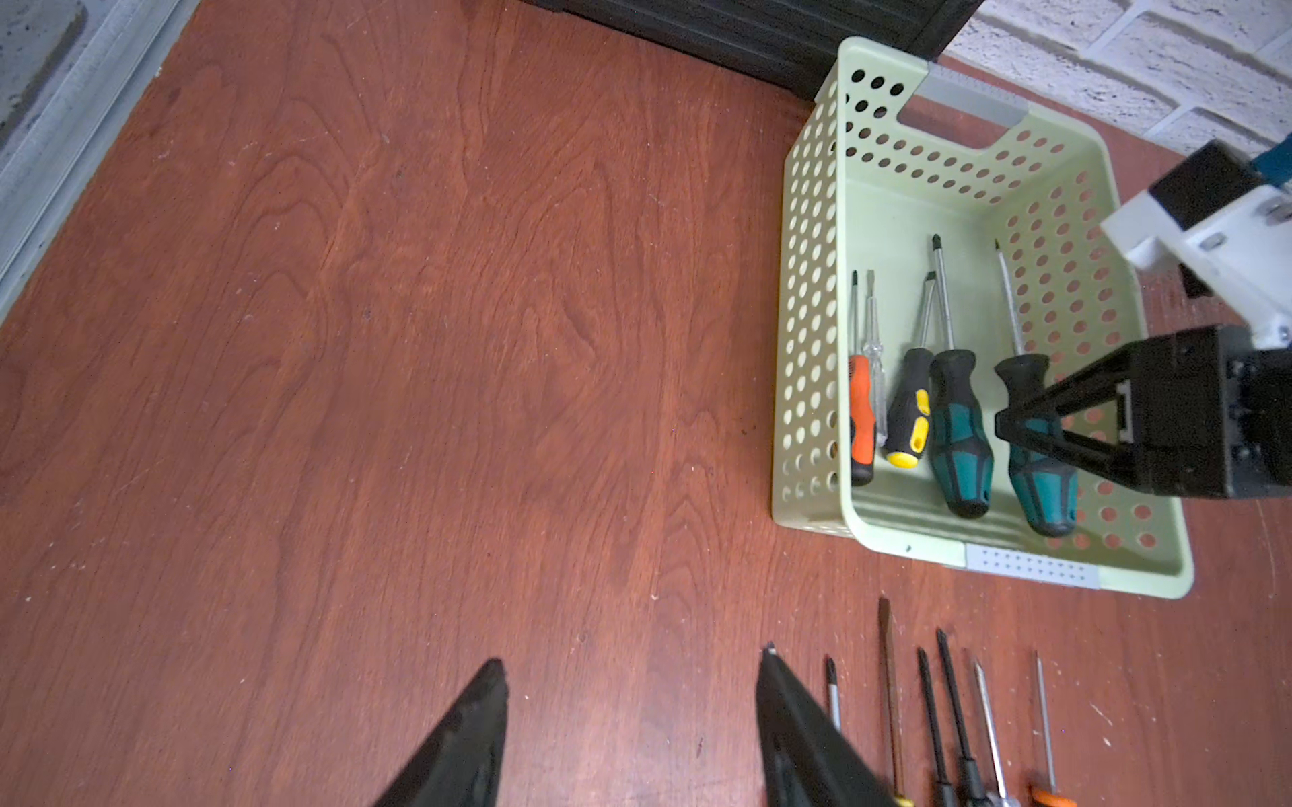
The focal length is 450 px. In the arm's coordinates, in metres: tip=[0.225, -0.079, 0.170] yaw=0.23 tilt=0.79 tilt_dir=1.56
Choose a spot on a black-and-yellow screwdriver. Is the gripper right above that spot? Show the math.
Black-and-yellow screwdriver: at (908, 410)
Going straight down, the gripper lands at: (568, 597)
Gap right in the picture ~ 0.219 m
Gap up in the picture ~ 0.107 m
Picture right, in the arm's axes = (cos(yaw), sin(yaw)) = (cos(0.23), sin(0.23)) = (0.974, 0.228)
Picture up, in the arm's axes = (-sin(yaw), cos(yaw)) = (-0.228, 0.974)
Move = gap right * picture right + gap up * picture up = 0.219 * (0.974, 0.228) + 0.107 * (-0.228, 0.974) = (0.189, 0.154) m
New position = tip + move = (0.225, -0.079) + (0.189, 0.154) = (0.414, 0.075) m
Distance to move = sqrt(0.189**2 + 0.154**2) = 0.244 m
Lined up (within 0.02 m)? 0.244 >= 0.02, so no
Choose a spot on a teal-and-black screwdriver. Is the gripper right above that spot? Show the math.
Teal-and-black screwdriver: at (962, 458)
Going straight down, the gripper lands at: (568, 597)
Gap right in the picture ~ 0.247 m
Gap up in the picture ~ 0.077 m
Picture right, in the arm's axes = (cos(yaw), sin(yaw)) = (cos(0.23), sin(0.23)) = (0.974, 0.228)
Picture up, in the arm's axes = (-sin(yaw), cos(yaw)) = (-0.228, 0.974)
Move = gap right * picture right + gap up * picture up = 0.247 * (0.974, 0.228) + 0.077 * (-0.228, 0.974) = (0.223, 0.131) m
New position = tip + move = (0.225, -0.079) + (0.223, 0.131) = (0.448, 0.052) m
Distance to move = sqrt(0.223**2 + 0.131**2) = 0.259 m
Lined up (within 0.02 m)? 0.259 >= 0.02, so no
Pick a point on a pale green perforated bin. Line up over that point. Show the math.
Pale green perforated bin: at (881, 183)
Going straight down, the gripper lands at: (568, 597)
Gap right in the picture ~ 0.243 m
Gap up in the picture ~ 0.294 m
Picture right, in the arm's axes = (cos(yaw), sin(yaw)) = (cos(0.23), sin(0.23)) = (0.974, 0.228)
Picture up, in the arm's axes = (-sin(yaw), cos(yaw)) = (-0.228, 0.974)
Move = gap right * picture right + gap up * picture up = 0.243 * (0.974, 0.228) + 0.294 * (-0.228, 0.974) = (0.170, 0.342) m
New position = tip + move = (0.225, -0.079) + (0.170, 0.342) = (0.395, 0.263) m
Distance to move = sqrt(0.170**2 + 0.342**2) = 0.382 m
Lined up before moving (within 0.02 m)? 0.382 >= 0.02, so no
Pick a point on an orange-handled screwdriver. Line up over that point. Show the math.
Orange-handled screwdriver: at (863, 413)
Going straight down, the gripper lands at: (568, 597)
Gap right in the picture ~ 0.184 m
Gap up in the picture ~ 0.104 m
Picture right, in the arm's axes = (cos(yaw), sin(yaw)) = (cos(0.23), sin(0.23)) = (0.974, 0.228)
Picture up, in the arm's axes = (-sin(yaw), cos(yaw)) = (-0.228, 0.974)
Move = gap right * picture right + gap up * picture up = 0.184 * (0.974, 0.228) + 0.104 * (-0.228, 0.974) = (0.156, 0.143) m
New position = tip + move = (0.225, -0.079) + (0.156, 0.143) = (0.381, 0.064) m
Distance to move = sqrt(0.156**2 + 0.143**2) = 0.212 m
Lined up before moving (within 0.02 m)? 0.212 >= 0.02, so no
